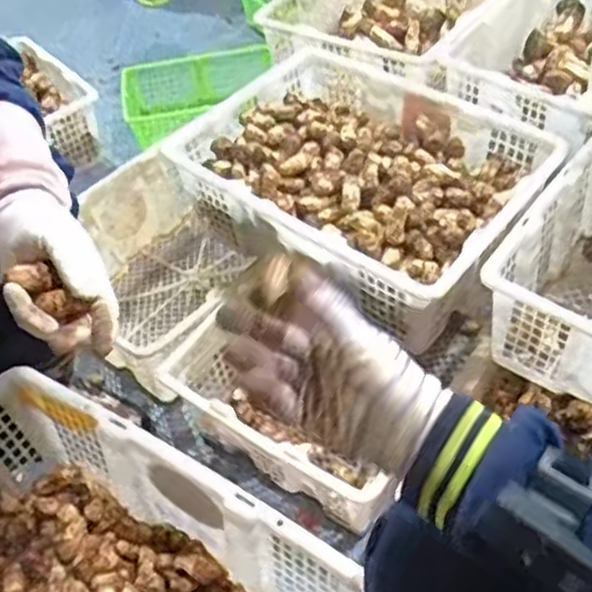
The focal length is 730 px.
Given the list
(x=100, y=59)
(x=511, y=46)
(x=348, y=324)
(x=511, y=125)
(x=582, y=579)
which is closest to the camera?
(x=582, y=579)

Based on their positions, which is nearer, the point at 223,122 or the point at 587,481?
the point at 587,481

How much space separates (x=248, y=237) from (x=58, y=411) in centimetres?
41.9

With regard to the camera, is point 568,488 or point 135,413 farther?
point 135,413

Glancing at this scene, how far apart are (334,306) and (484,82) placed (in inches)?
32.91

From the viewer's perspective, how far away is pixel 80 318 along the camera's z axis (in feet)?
2.01

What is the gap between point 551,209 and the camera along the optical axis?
96.0cm

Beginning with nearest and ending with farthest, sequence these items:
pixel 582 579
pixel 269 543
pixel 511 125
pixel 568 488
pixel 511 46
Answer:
pixel 582 579 < pixel 568 488 < pixel 269 543 < pixel 511 125 < pixel 511 46

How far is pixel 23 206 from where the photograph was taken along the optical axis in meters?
0.64

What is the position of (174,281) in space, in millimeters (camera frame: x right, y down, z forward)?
(-226, -25, 1363)

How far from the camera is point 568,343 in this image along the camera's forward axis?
0.84m

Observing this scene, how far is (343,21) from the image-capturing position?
1521 millimetres

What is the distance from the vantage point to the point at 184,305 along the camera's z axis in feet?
4.31

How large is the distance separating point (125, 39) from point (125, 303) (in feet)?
3.45

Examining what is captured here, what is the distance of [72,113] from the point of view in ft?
5.05

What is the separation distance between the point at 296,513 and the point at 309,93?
719 mm

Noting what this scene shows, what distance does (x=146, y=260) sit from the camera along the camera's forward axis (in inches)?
55.97

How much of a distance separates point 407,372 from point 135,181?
101.8 centimetres

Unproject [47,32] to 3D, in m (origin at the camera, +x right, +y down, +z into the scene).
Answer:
(-0.705, -0.747, 2.121)

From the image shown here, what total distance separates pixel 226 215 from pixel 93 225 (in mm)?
336

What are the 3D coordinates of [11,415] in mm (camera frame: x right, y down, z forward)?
(-327, 138, 838)

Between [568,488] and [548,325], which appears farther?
[548,325]

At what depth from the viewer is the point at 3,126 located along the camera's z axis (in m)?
0.70
